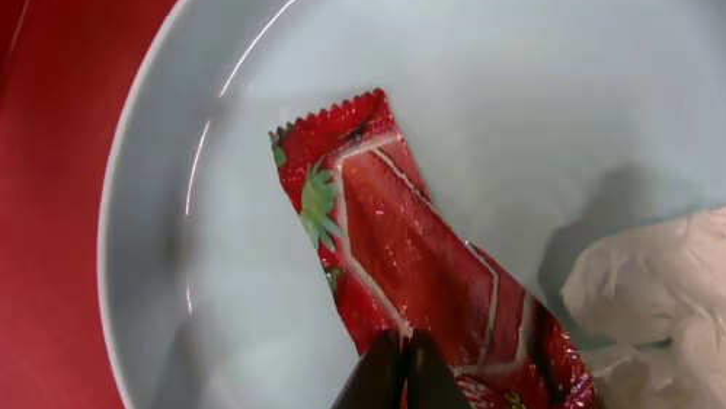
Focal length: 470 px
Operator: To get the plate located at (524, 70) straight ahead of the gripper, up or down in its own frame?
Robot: Up
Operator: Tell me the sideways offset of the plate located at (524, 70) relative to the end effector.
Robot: 3.1 centimetres right
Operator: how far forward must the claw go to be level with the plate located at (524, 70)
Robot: About 5.5 centimetres
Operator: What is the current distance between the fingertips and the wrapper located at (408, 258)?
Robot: About 2.3 centimetres
